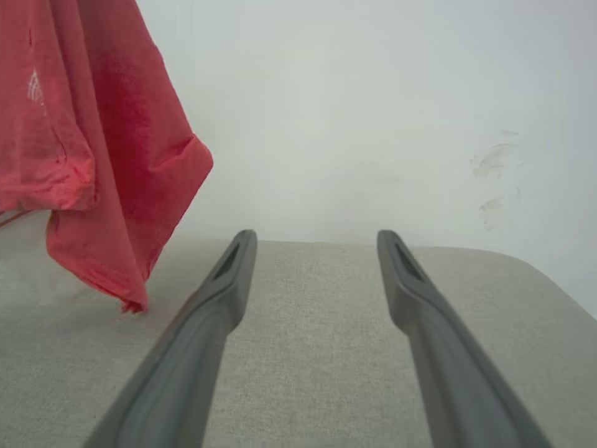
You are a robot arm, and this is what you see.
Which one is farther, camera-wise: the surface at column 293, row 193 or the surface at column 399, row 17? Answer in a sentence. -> The farther one is the surface at column 293, row 193.
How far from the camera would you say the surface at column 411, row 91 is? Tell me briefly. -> 524 millimeters from the camera.
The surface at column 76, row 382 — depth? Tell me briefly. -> Looks like 246 millimeters.
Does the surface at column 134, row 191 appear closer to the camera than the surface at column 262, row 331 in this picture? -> Yes
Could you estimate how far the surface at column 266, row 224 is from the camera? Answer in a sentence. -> It's 648 millimeters away.
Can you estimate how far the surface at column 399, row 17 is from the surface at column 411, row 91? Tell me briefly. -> Close to 118 millimeters.
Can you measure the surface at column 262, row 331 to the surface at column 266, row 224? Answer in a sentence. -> The distance is about 368 millimeters.
